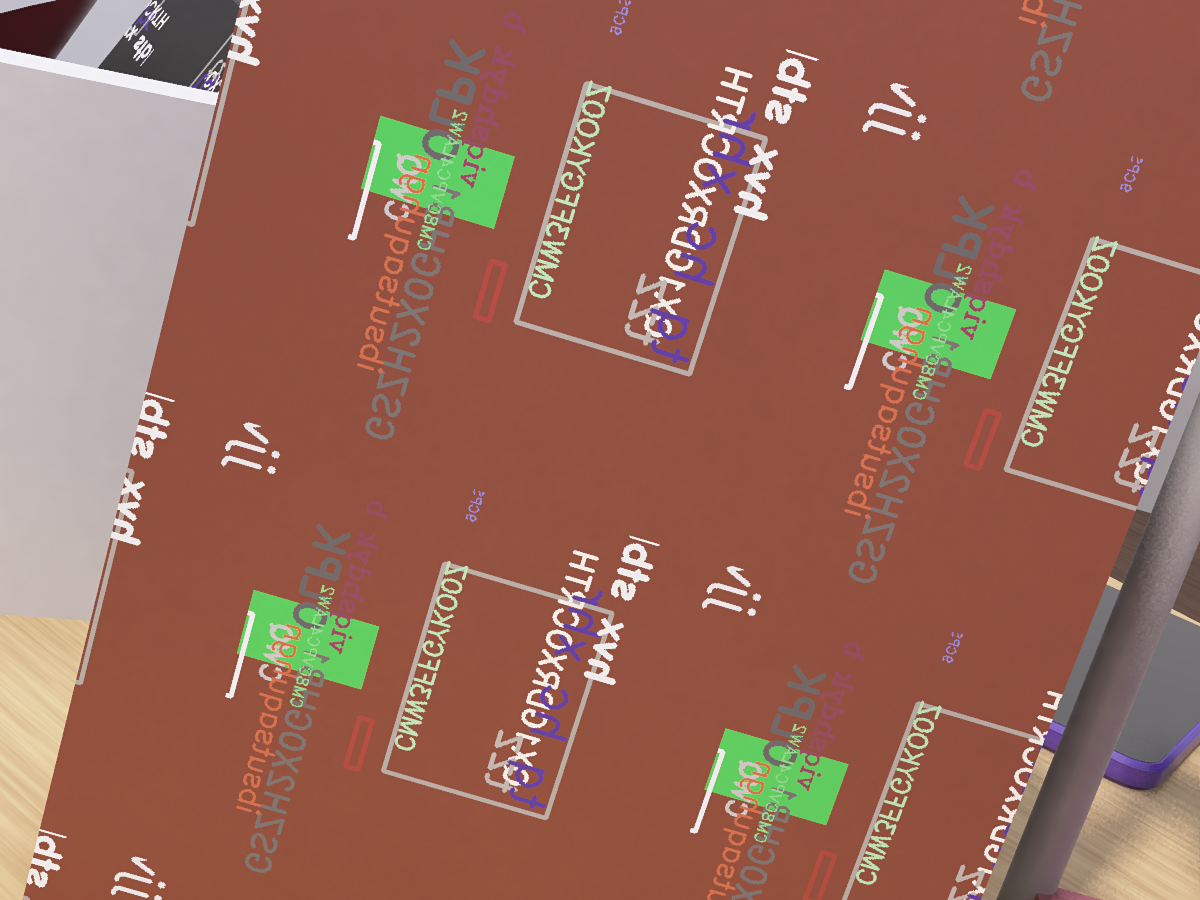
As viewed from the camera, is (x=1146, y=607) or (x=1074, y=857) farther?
(x=1074, y=857)

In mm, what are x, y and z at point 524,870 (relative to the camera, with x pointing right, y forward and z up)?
(-13, 350, -70)

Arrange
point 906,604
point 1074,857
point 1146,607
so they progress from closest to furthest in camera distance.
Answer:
point 906,604, point 1146,607, point 1074,857

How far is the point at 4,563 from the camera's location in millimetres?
457

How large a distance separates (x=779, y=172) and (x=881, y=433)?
0.044m

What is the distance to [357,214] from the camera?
1.047 feet

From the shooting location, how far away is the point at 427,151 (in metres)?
0.316

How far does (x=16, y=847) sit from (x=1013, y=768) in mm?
176

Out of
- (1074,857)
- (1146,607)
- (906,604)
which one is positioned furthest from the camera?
(1074,857)

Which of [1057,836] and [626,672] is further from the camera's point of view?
[1057,836]

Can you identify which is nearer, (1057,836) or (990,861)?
(990,861)

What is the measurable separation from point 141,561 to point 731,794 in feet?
0.337

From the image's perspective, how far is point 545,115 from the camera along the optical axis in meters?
0.314

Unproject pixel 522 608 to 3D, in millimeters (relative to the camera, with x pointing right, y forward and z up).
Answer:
(-12, 337, -25)

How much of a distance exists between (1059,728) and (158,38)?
0.313m

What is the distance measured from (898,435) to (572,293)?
0.180 ft

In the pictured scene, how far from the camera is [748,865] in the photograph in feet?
1.142

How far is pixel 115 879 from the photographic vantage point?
35.4 cm

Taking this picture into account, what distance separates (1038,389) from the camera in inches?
12.70

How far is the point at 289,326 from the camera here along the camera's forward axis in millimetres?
325

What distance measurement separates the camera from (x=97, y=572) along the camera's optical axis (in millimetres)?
467

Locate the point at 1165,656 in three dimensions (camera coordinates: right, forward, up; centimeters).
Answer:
(17.4, 64.7, -6.3)

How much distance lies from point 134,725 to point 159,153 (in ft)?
0.459
